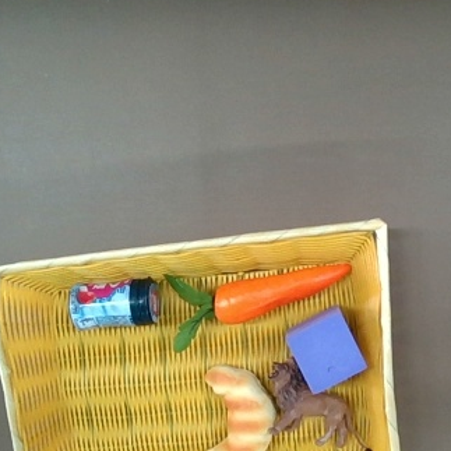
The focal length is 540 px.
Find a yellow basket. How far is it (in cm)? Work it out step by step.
Location: (10, 376)
Opposite edges: (8, 413), (393, 365)
Span in pixels = √((393 − 8)² + (413 − 365)²) = 388 px
Real span ≈ 38.7 cm
Distance = focal length × real span ÷ span in pixels = 540 × 38.7 ÷ 388 = 53.9 cm
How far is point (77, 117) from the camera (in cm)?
56.0
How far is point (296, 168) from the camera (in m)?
0.562
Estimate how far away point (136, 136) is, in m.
0.561
